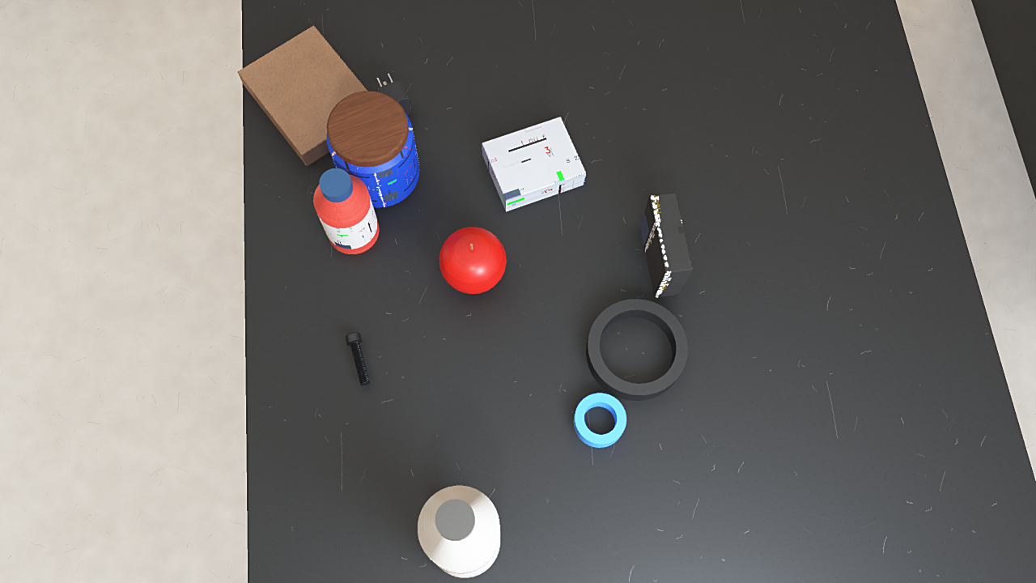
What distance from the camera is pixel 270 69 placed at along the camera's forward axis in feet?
3.34

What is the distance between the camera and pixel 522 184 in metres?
0.97

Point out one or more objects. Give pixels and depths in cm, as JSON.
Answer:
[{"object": "box", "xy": [665, 245], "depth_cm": 90.5}]

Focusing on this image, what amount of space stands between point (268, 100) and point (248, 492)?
0.41 meters

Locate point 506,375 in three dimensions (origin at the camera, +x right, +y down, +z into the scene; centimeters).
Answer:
(-1.2, 8.4, 93.5)

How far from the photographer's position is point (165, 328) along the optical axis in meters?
1.76

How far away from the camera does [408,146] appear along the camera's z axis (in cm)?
92.3

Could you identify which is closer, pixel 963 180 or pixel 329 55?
pixel 329 55

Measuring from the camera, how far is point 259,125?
102.6 cm

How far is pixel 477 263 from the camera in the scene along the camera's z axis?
91.1 centimetres

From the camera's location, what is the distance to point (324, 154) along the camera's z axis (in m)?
1.01

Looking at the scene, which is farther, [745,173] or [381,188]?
[745,173]

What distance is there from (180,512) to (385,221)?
92.0cm

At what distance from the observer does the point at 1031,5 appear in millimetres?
1822

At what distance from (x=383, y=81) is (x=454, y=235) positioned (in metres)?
0.23

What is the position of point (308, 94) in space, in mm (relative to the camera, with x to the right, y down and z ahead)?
(-226, -213, 1009)

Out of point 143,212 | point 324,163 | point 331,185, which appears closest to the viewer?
point 331,185

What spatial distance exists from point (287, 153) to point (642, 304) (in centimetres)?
41.7
